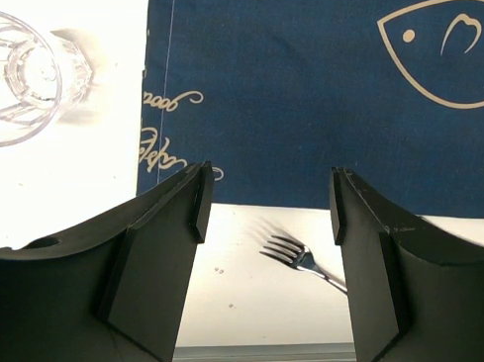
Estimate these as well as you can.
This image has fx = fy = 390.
The gap from the gripper tips to the fork at x=287, y=251 is around 255 millimetres.
